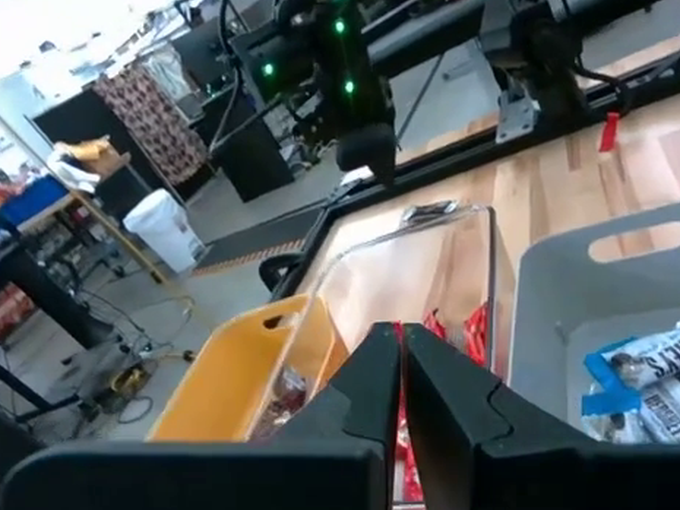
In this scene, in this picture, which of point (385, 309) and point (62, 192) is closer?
point (385, 309)

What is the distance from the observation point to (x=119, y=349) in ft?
11.03

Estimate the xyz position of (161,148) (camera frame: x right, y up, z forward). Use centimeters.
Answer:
(-207.0, 124.1, 558.7)

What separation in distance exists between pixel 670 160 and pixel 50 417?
3643 mm

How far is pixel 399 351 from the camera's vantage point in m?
0.09

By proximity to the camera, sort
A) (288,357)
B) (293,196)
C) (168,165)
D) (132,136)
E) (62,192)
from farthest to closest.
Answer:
(168,165)
(132,136)
(293,196)
(62,192)
(288,357)

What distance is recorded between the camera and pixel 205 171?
6.23 metres

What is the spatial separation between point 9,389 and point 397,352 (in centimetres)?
395.0

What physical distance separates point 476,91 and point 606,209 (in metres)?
3.59

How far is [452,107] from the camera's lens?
3685mm

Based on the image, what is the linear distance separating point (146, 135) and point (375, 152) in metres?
5.59

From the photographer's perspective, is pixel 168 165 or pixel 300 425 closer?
pixel 300 425

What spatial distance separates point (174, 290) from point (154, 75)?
9.412 feet

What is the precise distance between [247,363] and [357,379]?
1.427ft

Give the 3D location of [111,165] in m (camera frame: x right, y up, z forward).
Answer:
(-1.977, 0.774, 4.176)

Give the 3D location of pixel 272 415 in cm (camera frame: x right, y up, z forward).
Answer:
(-5.8, -14.0, 41.3)

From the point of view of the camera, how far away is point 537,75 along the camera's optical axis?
1.830 ft

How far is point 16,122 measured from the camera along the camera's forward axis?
14.179ft

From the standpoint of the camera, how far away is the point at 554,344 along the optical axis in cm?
32.0

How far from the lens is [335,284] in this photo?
606 millimetres

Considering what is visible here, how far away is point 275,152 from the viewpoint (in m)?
4.45

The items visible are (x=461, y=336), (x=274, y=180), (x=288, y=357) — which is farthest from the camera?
(x=274, y=180)

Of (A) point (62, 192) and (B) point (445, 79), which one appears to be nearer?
(A) point (62, 192)
